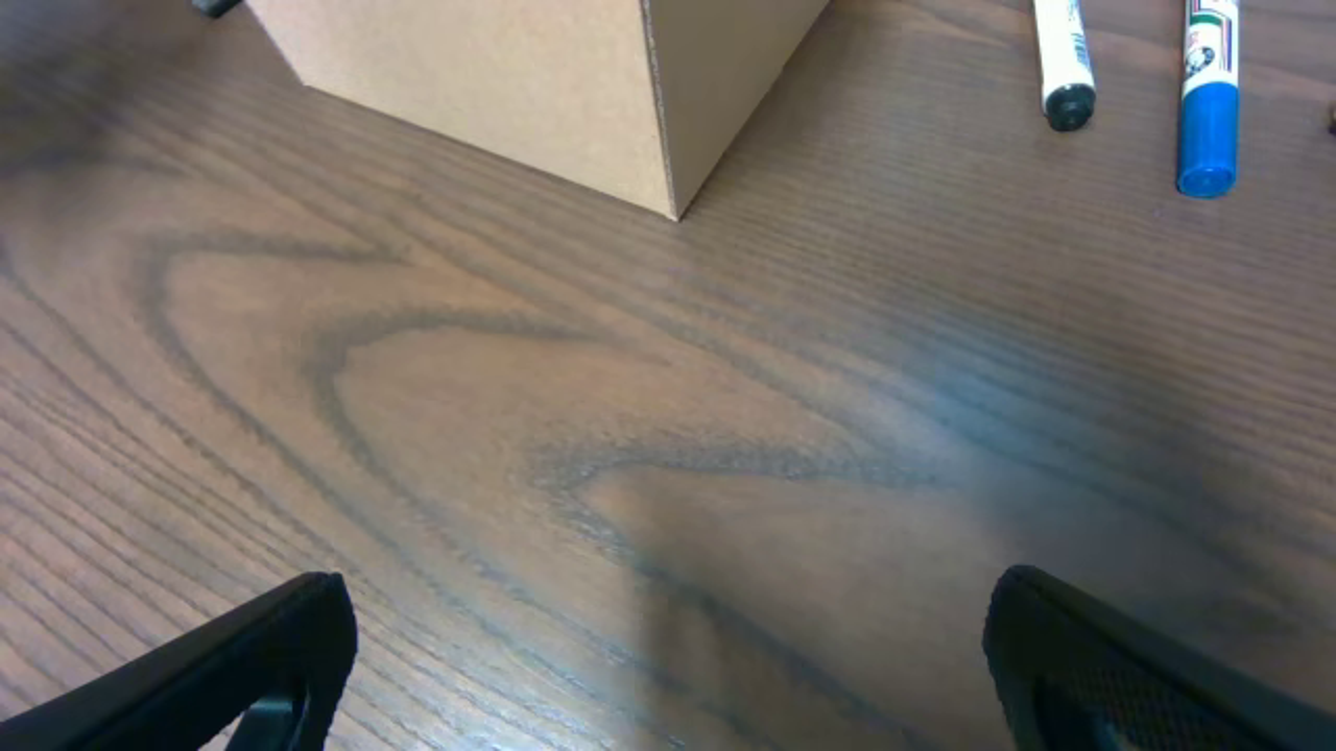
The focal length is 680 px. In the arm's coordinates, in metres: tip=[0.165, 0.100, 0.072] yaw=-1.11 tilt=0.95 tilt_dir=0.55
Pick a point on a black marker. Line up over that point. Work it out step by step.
Black marker: at (1061, 51)
Where the gripper would land: (703, 680)
Offset right in the picture ≈ 0.132 m
Offset up in the picture ≈ 0.201 m
Picture right, in the arm's axes = (cos(yaw), sin(yaw)) = (cos(-1.11), sin(-1.11)) = (0.445, -0.896)
Picture up, in the arm's axes = (-sin(yaw), cos(yaw)) = (0.896, 0.445)
Move = offset right × picture right + offset up × picture up = 0.132 × (0.445, -0.896) + 0.201 × (0.896, 0.445) = (0.239, -0.029) m
Goal = tip + move = (0.165, 0.100) + (0.239, -0.029) = (0.404, 0.071) m
Distance to move = √(0.239² + (-0.029)²) = 0.241 m
Lined up before the move (within 0.02 m)? 0.241 ≥ 0.02, so no
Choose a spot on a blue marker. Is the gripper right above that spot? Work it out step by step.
Blue marker: at (1209, 94)
Where the gripper would land: (703, 680)
Offset right in the picture ≈ 0.173 m
Offset up in the picture ≈ 0.175 m
Picture right, in the arm's axes = (cos(yaw), sin(yaw)) = (cos(-1.11), sin(-1.11)) = (0.445, -0.896)
Picture up, in the arm's axes = (-sin(yaw), cos(yaw)) = (0.896, 0.445)
Move = offset right × picture right + offset up × picture up = 0.173 × (0.445, -0.896) + 0.175 × (0.896, 0.445) = (0.234, -0.077) m
Goal = tip + move = (0.165, 0.100) + (0.234, -0.077) = (0.399, 0.023) m
Distance to move = √(0.234² + (-0.077)²) = 0.246 m
Lined up (within 0.02 m)? 0.246 ≥ 0.02, so no
